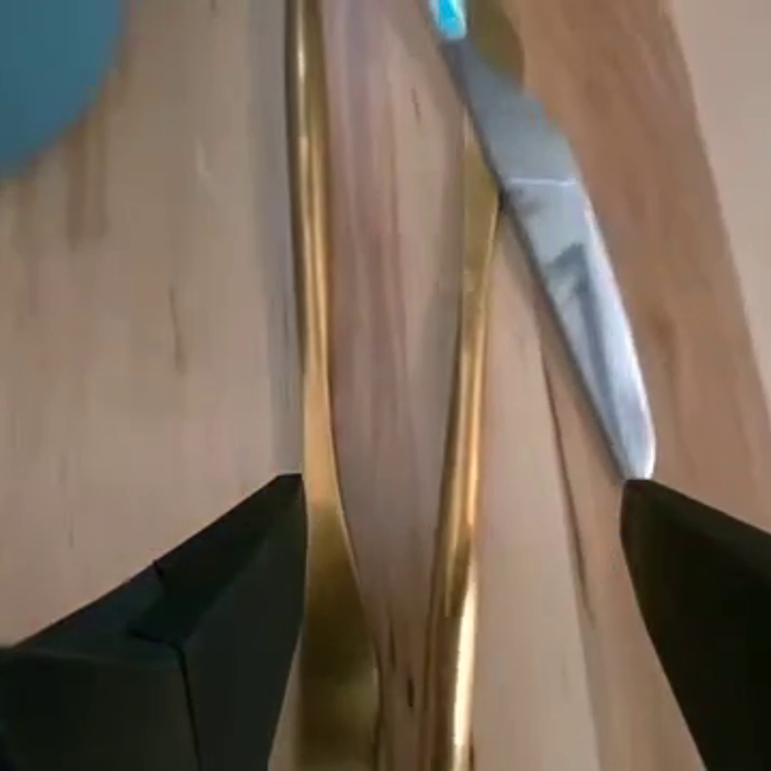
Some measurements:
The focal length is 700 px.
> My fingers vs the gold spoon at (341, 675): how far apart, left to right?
left by 2.4 cm
